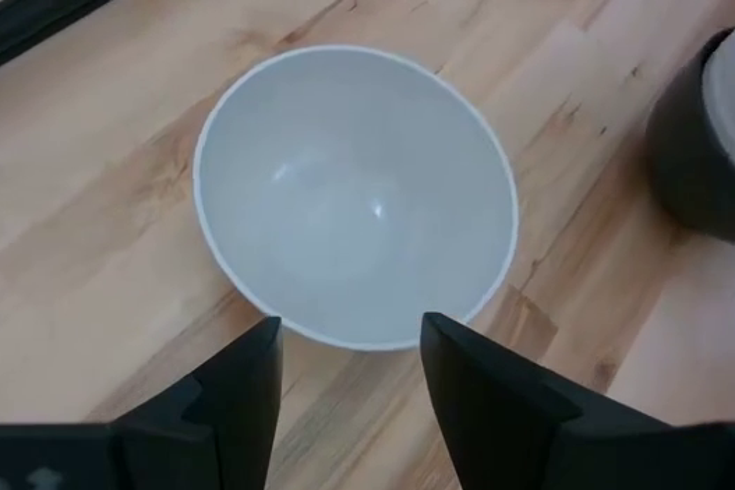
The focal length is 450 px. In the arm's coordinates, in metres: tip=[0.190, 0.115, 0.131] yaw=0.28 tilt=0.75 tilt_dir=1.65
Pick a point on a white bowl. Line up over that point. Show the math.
White bowl: pixel (354, 183)
Spot straight below the gripper: (279, 389)
Gap right in the picture ≈ 0.042 m
Gap up in the picture ≈ 0.119 m
Picture right, in the arm's axes = (cos(yaw), sin(yaw)) = (cos(0.28), sin(0.28)) = (0.961, 0.276)
Picture up, in the arm's axes = (-sin(yaw), cos(yaw)) = (-0.276, 0.961)
Move = gap right × picture right + gap up × picture up = 0.042 × (0.961, 0.276) + 0.119 × (-0.276, 0.961) = (0.008, 0.126) m
New position = tip + move = (0.190, 0.115) + (0.008, 0.126) = (0.198, 0.241) m
Length of the move = √(0.008² + 0.126²) = 0.126 m
Already lined up (within 0.02 m)? 0.126 ≥ 0.02, so no
